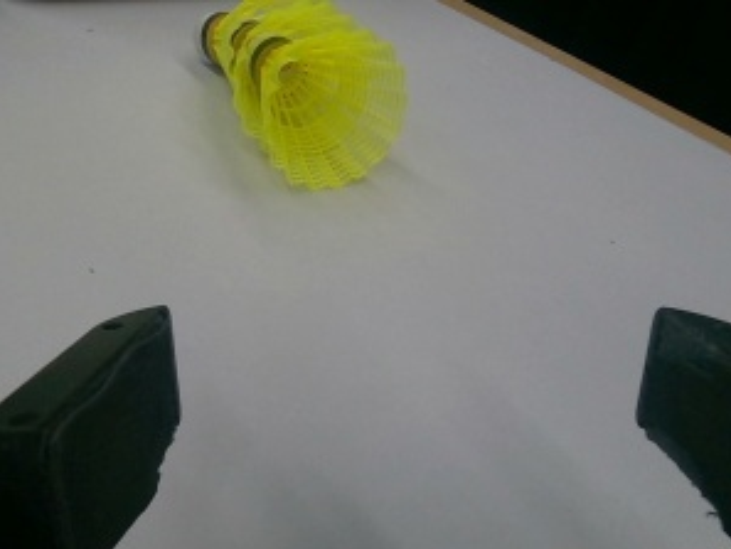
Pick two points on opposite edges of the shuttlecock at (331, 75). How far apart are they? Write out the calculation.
True size ≈ 6.9 cm
Endpoints: (240, 119), (391, 47)
Size in the image = √((391 − 240)² + (119 − 47)²) = 167 px
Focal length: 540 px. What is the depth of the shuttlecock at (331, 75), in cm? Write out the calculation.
Depth = focal length × true size ÷ size in the image = 540 × 6.9 ÷ 167 = 22.3 cm
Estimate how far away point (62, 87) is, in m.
0.25
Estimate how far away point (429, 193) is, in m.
0.24
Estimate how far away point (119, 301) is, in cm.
16.6
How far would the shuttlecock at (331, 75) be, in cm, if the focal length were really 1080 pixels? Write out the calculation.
Depth = focal length × true size ÷ size in the image = 1080 × 6.9 ÷ 167 = 44.6 cm
